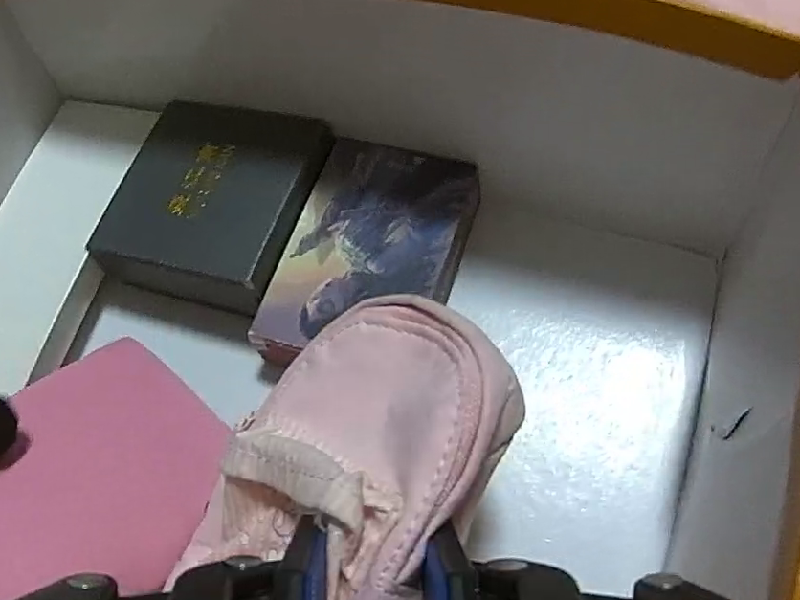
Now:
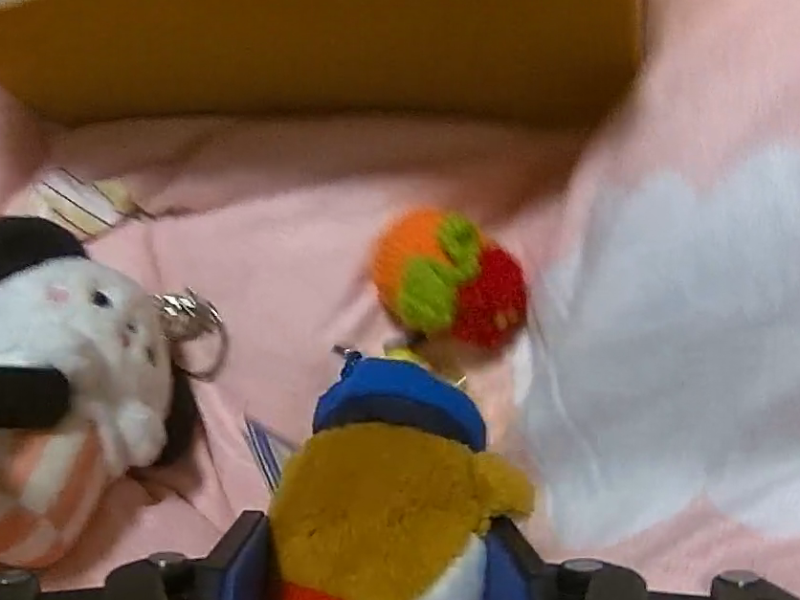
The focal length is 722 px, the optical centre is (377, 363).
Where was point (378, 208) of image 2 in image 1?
out of view
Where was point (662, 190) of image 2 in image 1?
out of view
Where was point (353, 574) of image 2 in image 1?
out of view
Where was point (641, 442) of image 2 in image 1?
out of view
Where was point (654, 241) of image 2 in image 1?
out of view
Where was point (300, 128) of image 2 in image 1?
out of view
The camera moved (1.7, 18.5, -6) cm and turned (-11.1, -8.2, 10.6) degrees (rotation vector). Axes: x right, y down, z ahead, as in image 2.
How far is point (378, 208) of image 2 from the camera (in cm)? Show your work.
Match in image 1: out of view, so can't triangulate
Depth: about 26.9 cm
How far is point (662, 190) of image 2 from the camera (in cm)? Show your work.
Match in image 1: out of view, so can't triangulate
Depth: about 18.1 cm
